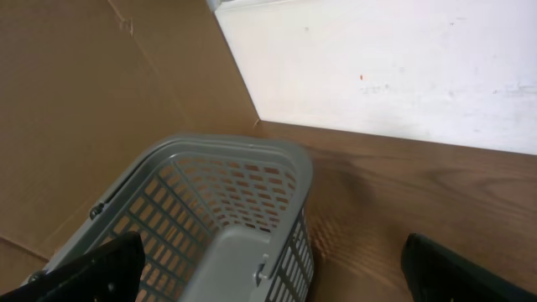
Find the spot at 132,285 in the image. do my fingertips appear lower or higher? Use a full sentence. In the image, the fingertips appear higher than the spot at 132,285.
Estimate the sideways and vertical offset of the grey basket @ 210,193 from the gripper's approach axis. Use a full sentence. Aligning the claw with the grey basket @ 210,193 in the gripper's own frame takes 115 mm left and 230 mm down.
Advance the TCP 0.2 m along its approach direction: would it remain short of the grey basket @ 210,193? yes
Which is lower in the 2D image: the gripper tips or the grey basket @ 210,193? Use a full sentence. In the 2D image, the gripper tips appear lower than the grey basket @ 210,193.
